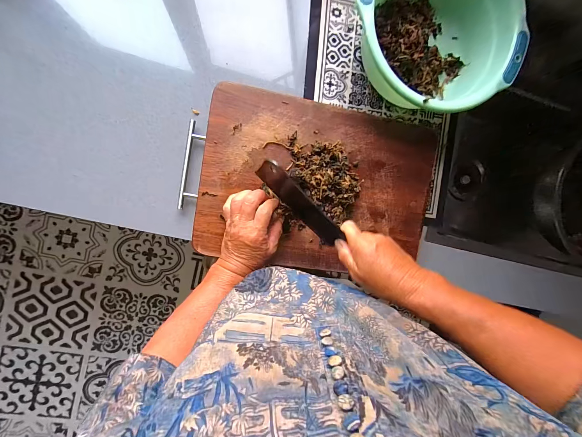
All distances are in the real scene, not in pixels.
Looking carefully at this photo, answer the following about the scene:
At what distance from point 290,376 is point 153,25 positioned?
1.122 meters

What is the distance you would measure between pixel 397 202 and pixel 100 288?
1.340 m

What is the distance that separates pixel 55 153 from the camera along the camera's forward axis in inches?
16.08

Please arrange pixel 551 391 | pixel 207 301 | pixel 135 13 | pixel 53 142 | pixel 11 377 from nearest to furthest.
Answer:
1. pixel 551 391
2. pixel 207 301
3. pixel 53 142
4. pixel 135 13
5. pixel 11 377

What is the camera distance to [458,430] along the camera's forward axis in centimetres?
15.7

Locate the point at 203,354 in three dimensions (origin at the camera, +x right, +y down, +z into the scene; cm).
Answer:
(-7.3, 11.4, 21.5)

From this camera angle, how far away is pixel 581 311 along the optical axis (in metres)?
0.827

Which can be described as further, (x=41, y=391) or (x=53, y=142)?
(x=41, y=391)

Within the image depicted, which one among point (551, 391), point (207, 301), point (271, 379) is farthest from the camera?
point (207, 301)

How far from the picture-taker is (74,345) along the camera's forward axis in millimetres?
1180

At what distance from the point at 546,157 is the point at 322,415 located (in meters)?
0.821

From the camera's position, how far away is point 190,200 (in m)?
0.434

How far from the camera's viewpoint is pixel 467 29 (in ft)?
1.520

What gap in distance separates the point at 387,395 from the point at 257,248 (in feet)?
0.765

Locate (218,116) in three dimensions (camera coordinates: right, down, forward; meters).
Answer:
(-0.115, -0.161, 0.406)

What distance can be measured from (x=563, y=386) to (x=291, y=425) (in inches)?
9.51

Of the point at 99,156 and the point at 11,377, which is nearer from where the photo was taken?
the point at 99,156

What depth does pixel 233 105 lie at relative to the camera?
40.5 cm

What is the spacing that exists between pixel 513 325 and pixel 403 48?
0.438 meters

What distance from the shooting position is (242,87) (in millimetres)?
407

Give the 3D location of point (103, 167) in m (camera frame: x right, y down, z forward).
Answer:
(-0.307, -0.084, 0.422)

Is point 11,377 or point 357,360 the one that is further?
point 11,377

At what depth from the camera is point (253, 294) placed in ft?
1.037
